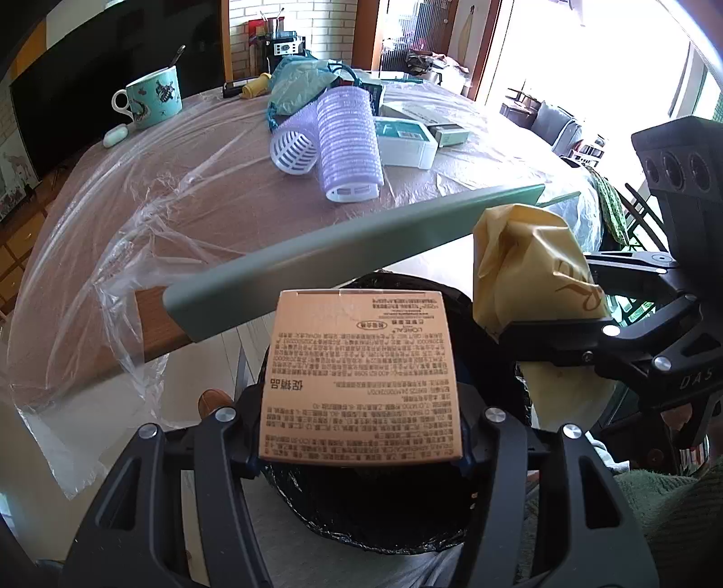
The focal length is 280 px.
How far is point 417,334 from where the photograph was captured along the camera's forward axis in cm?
8.5

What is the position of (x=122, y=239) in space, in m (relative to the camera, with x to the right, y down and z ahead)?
(-0.165, -0.039, 0.138)

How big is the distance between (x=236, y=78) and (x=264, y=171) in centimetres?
170.4

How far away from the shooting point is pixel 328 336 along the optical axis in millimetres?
84

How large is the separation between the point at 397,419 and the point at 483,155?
0.925 feet

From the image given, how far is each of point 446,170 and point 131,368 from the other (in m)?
0.26

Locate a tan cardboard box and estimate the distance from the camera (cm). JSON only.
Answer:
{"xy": [359, 375], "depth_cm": 7.7}

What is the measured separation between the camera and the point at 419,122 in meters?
0.22

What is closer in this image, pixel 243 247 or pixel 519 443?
pixel 519 443

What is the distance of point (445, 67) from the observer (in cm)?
114.1

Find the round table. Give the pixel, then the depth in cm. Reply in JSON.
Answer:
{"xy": [203, 203], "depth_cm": 16.4}

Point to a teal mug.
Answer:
[151, 97]

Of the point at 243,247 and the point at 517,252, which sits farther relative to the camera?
the point at 243,247

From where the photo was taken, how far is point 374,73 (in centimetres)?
41.2

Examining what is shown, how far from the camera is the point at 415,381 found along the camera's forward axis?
0.08 metres

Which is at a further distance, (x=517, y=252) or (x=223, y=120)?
(x=223, y=120)

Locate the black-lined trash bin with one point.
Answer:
(406, 520)

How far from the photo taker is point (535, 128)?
74.06 inches

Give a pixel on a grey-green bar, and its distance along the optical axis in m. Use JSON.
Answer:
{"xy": [343, 244], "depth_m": 0.132}

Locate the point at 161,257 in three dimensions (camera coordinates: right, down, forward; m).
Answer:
(-0.117, -0.023, 0.134)

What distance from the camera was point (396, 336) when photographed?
0.276 feet

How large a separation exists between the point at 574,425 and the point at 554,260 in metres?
0.06
